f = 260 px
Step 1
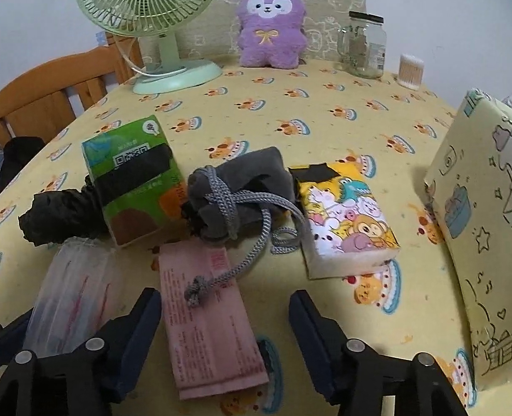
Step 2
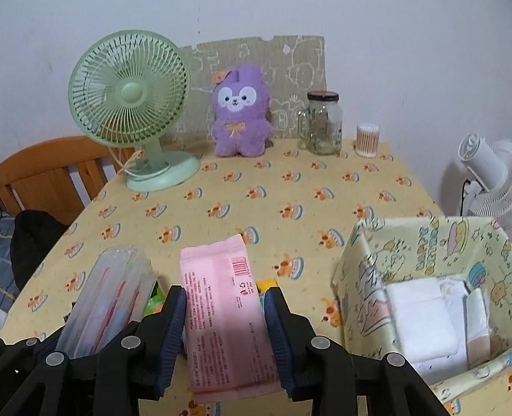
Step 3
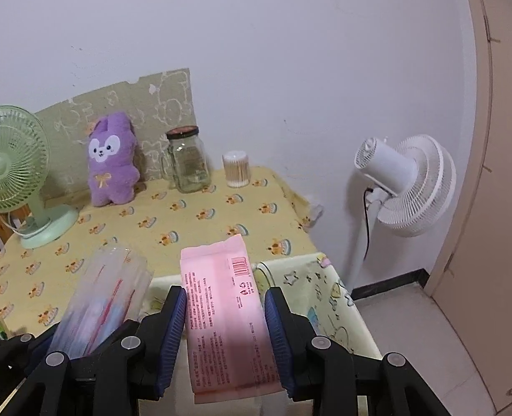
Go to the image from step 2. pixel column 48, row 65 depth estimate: 51.3 cm
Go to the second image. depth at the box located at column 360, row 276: 17.9 cm
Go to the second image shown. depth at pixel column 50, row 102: 58.5 cm
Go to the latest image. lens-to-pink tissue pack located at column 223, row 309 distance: 11.2 cm
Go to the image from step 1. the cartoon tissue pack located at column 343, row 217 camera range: 13.2 cm
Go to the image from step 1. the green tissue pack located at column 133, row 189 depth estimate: 13.7 cm
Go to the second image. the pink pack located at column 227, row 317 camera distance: 10.9 cm
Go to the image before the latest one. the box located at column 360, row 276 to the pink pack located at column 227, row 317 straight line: 11.6 cm
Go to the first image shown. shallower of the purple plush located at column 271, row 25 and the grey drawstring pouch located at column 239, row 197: the grey drawstring pouch
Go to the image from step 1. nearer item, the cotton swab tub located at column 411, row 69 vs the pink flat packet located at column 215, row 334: the pink flat packet
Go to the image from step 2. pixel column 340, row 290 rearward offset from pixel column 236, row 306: 12.6 cm
